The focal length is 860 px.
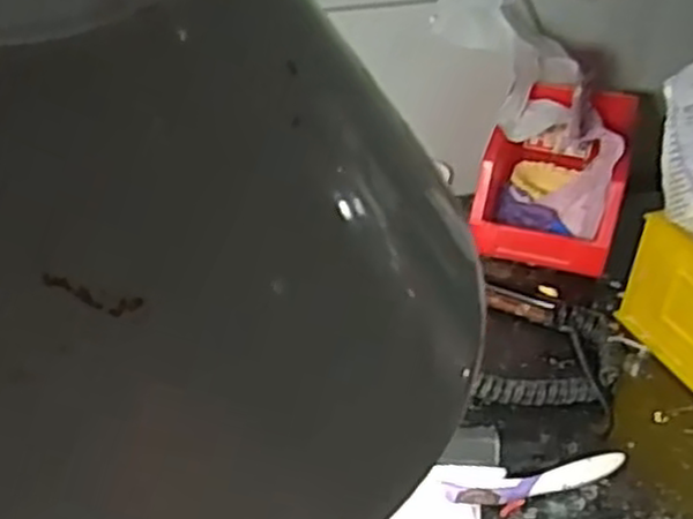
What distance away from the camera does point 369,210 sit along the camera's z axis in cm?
17.5

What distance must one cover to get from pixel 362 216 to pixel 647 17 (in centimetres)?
67.4

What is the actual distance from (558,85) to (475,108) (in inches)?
2.77

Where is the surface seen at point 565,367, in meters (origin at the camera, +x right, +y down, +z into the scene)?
(0.147, 0.074, 0.593)

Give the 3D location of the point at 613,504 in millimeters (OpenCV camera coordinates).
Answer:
(152, 141, 494)

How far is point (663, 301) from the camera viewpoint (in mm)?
591

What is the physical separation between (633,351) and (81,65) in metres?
0.535

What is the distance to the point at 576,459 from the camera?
0.499m

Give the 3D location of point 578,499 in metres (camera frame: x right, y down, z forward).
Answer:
(0.132, 0.138, 0.493)

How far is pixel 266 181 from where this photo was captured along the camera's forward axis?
0.538ft

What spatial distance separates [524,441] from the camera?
49.6 centimetres

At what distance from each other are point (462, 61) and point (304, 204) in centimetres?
62.7

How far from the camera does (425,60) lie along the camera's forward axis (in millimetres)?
773

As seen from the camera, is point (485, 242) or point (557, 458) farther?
point (485, 242)

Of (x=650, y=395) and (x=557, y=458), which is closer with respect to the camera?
(x=557, y=458)

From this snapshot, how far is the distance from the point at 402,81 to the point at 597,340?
307 millimetres

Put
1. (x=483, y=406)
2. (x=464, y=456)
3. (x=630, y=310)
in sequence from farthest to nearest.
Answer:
(x=630, y=310), (x=483, y=406), (x=464, y=456)

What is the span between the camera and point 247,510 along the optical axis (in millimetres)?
142

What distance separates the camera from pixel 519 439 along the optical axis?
0.497m

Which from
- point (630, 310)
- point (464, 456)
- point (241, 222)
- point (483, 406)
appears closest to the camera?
point (241, 222)

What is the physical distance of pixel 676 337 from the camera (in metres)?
0.588

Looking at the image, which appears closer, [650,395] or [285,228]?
[285,228]

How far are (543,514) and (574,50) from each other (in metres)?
0.419
